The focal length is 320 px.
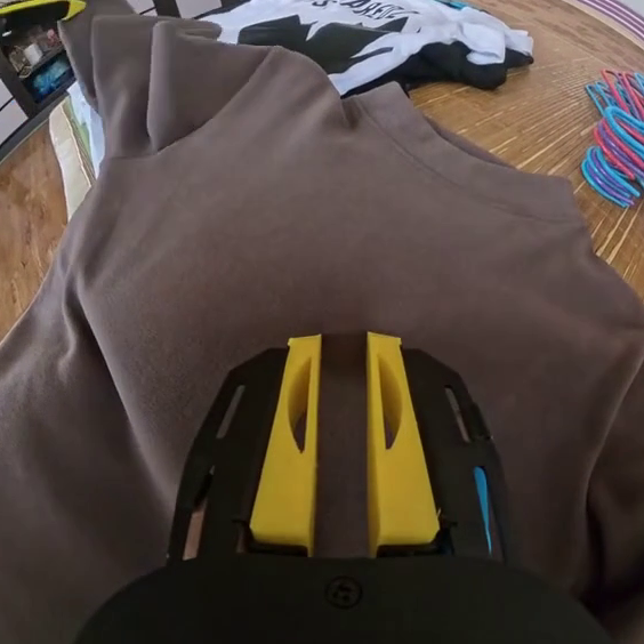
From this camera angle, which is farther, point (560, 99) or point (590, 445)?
point (560, 99)

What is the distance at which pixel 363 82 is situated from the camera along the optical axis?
30.3 cm

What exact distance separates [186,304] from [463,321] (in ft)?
0.559

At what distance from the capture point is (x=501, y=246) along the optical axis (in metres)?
0.200

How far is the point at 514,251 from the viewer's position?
0.198 m

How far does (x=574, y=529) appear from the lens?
11.7 cm

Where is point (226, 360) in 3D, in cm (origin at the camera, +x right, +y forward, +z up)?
(-5.5, 17.8, -2.1)

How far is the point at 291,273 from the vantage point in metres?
0.199

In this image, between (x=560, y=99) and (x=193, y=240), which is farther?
(x=560, y=99)

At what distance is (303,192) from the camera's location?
0.742 ft

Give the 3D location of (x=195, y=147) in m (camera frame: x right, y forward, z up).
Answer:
(-0.115, 0.257, 0.158)

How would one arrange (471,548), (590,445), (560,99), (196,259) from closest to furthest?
(471,548) < (590,445) < (196,259) < (560,99)

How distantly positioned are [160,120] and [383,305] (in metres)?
0.271

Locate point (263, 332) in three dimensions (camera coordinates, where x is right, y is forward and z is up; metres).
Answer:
(-0.034, 0.184, -0.006)

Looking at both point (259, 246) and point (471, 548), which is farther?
point (259, 246)

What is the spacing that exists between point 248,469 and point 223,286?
0.486 ft

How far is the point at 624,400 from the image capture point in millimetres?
142

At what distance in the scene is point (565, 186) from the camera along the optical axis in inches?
8.45

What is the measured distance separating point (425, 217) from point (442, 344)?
0.096 metres

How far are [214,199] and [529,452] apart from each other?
27.0 cm

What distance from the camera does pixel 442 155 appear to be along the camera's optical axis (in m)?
0.236

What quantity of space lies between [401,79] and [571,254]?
0.918 feet

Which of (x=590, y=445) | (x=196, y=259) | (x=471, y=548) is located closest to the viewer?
(x=471, y=548)
